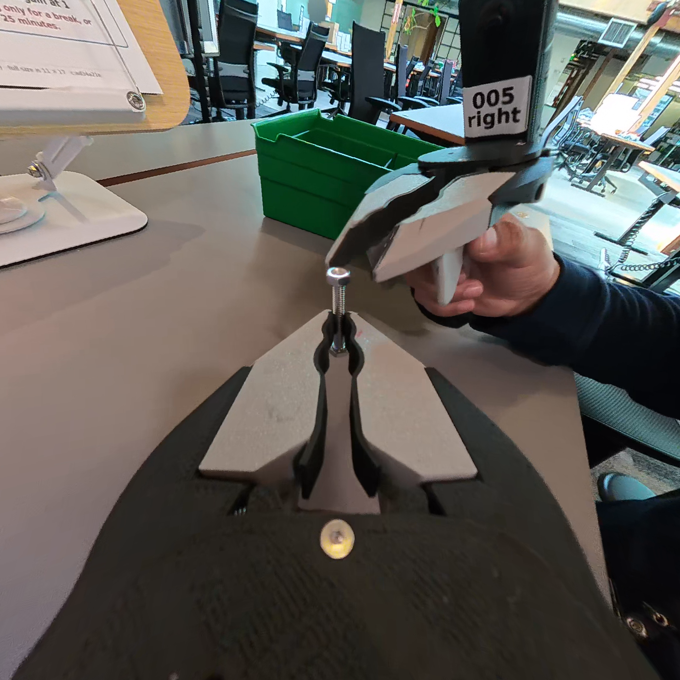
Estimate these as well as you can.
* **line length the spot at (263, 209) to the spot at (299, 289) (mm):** 181
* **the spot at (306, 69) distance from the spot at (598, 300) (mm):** 4179
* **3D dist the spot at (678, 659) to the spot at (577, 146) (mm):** 6923
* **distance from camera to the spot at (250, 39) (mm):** 2343
